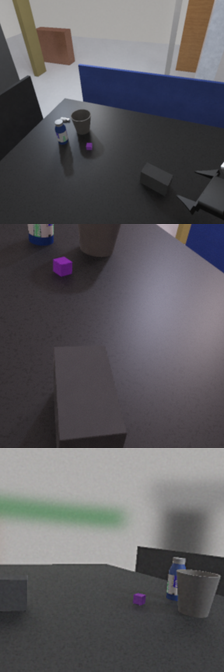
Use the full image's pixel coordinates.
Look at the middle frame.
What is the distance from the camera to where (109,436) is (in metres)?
0.198

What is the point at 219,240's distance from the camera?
0.827 m

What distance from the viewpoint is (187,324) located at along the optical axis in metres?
0.412

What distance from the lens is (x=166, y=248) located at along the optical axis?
0.618 metres

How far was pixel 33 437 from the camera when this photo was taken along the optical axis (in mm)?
253

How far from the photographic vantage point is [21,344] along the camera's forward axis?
34.1 cm

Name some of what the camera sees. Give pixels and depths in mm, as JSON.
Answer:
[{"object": "cube", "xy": [62, 266], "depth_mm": 460}]
